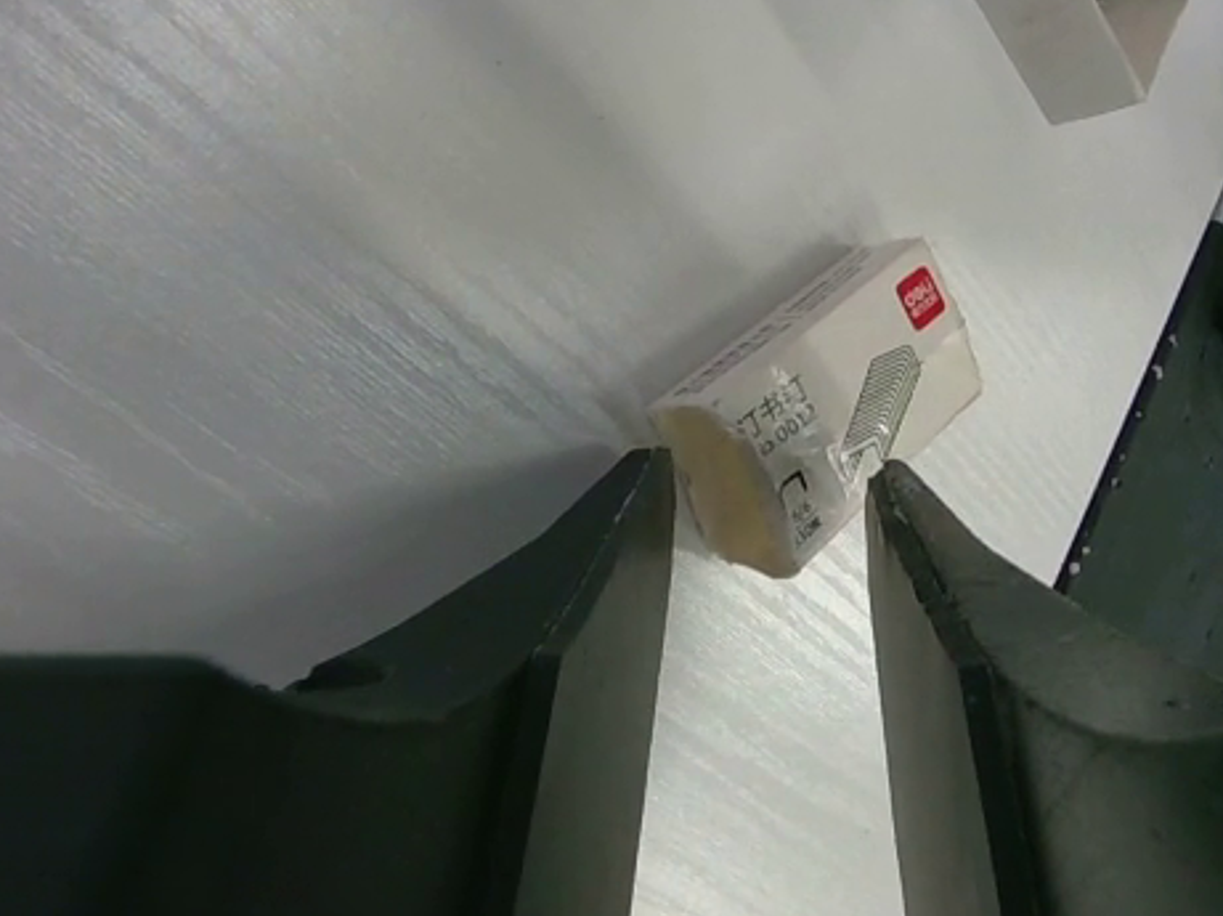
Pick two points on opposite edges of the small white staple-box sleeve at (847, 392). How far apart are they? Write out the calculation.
Real size: about 5.3 cm
Edge pixels: (690, 513), (955, 310)
Size in the image = sqrt((955 - 690)^2 + (513 - 310)^2) = 334 px
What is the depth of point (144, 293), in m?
0.11
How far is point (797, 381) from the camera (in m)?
0.15
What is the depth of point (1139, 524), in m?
0.25
